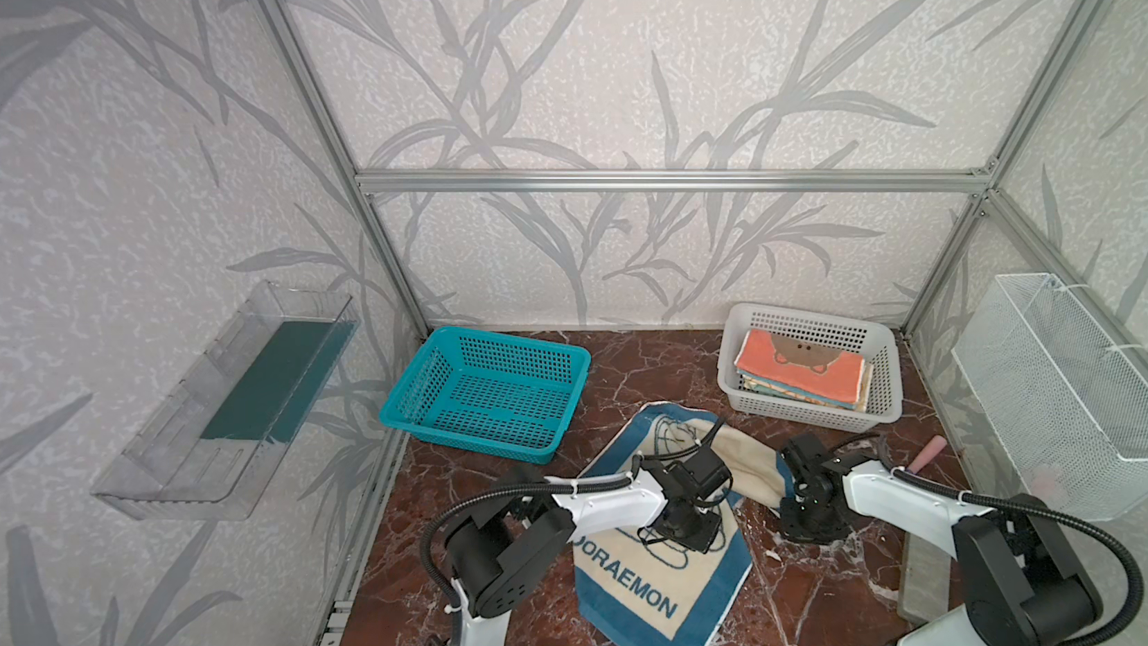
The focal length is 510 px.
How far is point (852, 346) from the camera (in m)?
1.153
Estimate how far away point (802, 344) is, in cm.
114.7
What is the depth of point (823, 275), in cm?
118.6
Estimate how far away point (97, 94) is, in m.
0.536
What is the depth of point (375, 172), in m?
0.965
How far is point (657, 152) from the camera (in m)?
0.957
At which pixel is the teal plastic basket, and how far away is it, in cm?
(471, 391), 113.0 cm
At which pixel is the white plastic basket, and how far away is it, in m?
(840, 373), 1.094 m
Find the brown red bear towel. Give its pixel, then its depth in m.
(822, 364), 1.107 m
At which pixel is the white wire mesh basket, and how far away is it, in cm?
(1104, 445), 61.7 cm
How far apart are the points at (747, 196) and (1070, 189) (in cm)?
52.4
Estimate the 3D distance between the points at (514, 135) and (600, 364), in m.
0.501
